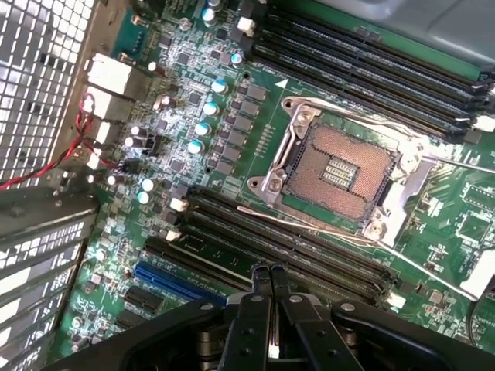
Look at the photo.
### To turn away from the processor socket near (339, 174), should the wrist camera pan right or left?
Left

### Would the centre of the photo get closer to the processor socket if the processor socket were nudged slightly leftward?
Yes

